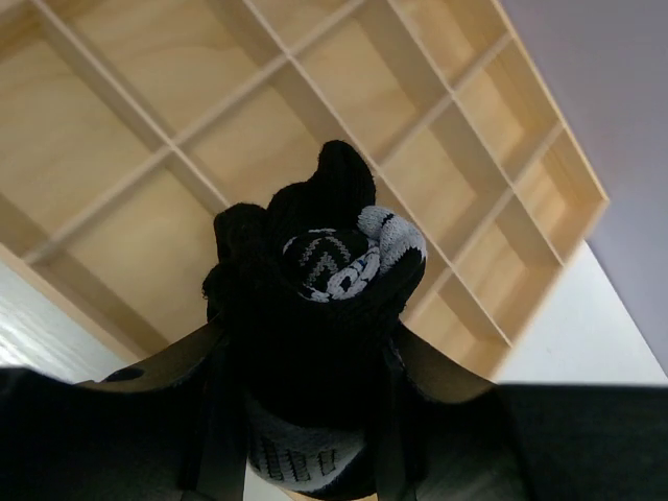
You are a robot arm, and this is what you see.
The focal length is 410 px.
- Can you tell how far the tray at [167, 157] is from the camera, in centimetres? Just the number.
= 26.7
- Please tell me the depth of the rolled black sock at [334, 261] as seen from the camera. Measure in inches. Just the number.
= 4.7
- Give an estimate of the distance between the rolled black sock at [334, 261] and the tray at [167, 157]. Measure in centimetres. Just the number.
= 19.4
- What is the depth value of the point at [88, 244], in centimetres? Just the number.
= 27.6
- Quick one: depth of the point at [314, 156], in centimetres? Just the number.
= 35.0
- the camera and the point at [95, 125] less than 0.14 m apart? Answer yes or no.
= no
